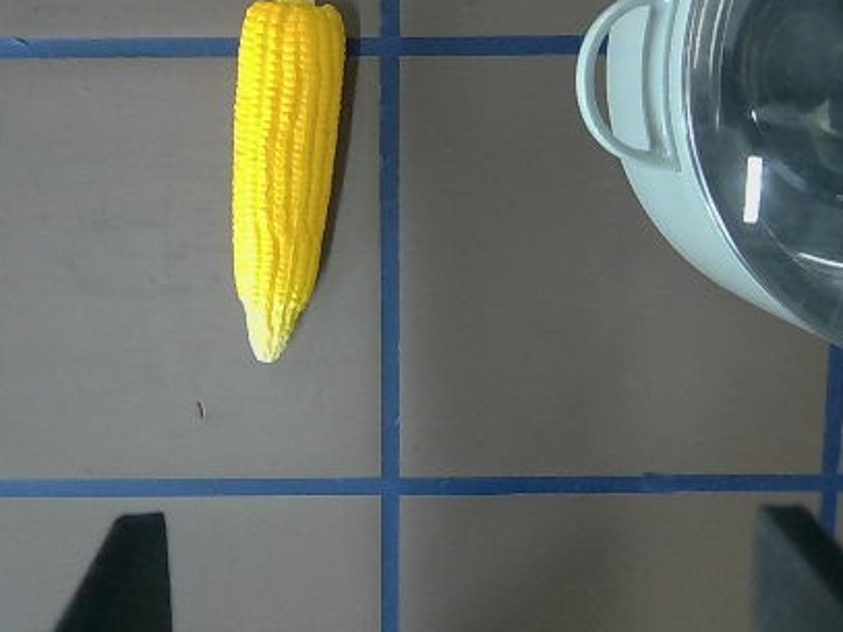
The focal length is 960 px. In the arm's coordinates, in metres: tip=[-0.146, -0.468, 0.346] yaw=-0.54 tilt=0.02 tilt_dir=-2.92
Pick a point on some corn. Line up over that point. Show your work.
Corn: at (293, 40)
Going straight down, the gripper lands at: (411, 220)
Error right in the picture ≈ -0.055 m
Error up in the picture ≈ 0.092 m
Picture right, in the arm's axes = (cos(yaw), sin(yaw)) = (cos(-0.54), sin(-0.54)) = (0.858, -0.514)
Picture up, in the arm's axes = (-sin(yaw), cos(yaw)) = (0.514, 0.858)
Move = error right × picture right + error up × picture up = -0.055 × (0.858, -0.514) + 0.092 × (0.514, 0.858) = (0.000, 0.107) m
Goal = tip + move = (-0.146, -0.468) + (0.000, 0.107) = (-0.146, -0.361) m
Length of the move = √(0.000² + 0.107²) = 0.107 m
Already lined up (within 0.02 m)? 0.107 ≥ 0.02, so no
